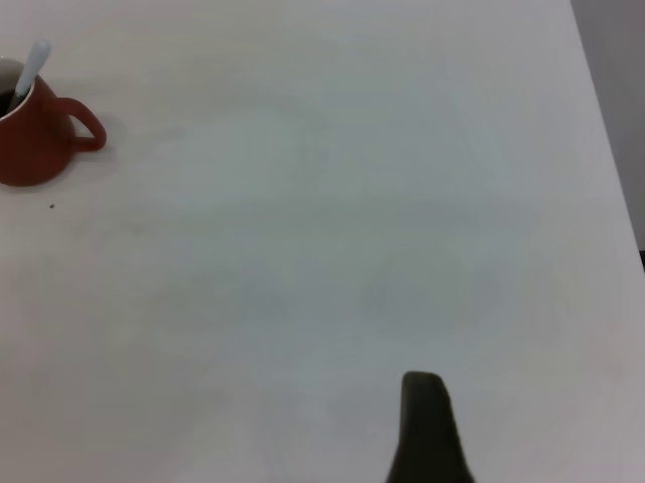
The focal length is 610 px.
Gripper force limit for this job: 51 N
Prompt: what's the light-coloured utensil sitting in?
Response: in the reddish-brown mug

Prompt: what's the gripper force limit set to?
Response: The gripper force limit is 51 N.

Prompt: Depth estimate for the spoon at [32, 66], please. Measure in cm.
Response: 53.7

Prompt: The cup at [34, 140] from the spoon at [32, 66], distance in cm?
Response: 6.3

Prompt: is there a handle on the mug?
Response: yes, it has one

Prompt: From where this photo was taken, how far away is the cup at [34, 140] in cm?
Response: 54.6

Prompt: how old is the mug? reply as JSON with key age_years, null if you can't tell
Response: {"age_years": null}

